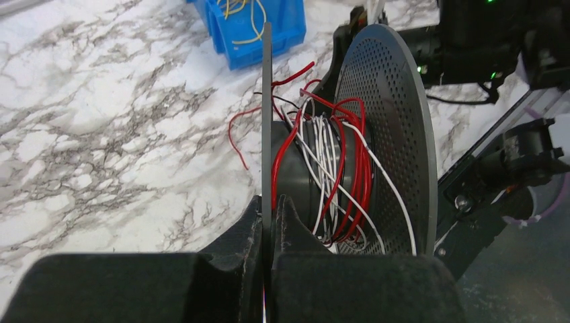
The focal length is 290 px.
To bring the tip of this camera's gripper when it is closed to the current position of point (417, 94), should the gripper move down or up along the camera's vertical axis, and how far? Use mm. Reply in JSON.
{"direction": "up", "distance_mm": 49}

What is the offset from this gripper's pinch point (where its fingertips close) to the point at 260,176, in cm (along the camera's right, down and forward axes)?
(-3.7, 0.0, 32.6)

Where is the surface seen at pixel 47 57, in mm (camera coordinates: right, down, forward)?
(-413, -185, 495)

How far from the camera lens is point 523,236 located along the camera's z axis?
1.672 ft

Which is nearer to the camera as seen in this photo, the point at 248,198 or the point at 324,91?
the point at 324,91

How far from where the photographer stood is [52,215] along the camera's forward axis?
1.365 ft

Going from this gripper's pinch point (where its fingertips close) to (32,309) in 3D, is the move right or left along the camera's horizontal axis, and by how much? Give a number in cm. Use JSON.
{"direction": "left", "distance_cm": 1.9}

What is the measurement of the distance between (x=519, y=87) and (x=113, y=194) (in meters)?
0.82

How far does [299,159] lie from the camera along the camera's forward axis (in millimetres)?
169

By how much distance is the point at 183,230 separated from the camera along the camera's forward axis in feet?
1.43

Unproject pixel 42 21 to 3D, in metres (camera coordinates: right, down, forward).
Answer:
(-0.439, -0.258, 0.518)

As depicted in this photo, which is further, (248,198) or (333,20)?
(333,20)

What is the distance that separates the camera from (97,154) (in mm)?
454

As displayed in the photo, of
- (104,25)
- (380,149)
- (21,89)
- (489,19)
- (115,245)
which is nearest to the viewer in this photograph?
(380,149)

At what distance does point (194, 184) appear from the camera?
18.09 inches

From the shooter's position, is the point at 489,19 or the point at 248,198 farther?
the point at 248,198

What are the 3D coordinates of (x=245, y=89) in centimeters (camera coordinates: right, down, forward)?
(-7.6, -13.7, 52.9)

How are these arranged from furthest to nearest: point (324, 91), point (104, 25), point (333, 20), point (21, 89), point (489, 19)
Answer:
point (333, 20) → point (104, 25) → point (21, 89) → point (324, 91) → point (489, 19)

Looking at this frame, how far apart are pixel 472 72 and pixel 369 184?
0.18 metres

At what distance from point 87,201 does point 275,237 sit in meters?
0.45

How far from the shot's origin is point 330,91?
317mm

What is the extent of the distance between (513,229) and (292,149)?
0.54 meters

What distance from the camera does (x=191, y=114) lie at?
19.61 inches

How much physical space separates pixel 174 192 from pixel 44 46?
13.96 inches

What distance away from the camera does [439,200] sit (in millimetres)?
510

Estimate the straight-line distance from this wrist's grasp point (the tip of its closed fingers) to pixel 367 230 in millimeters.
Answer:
55

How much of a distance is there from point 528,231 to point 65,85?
84.3 centimetres
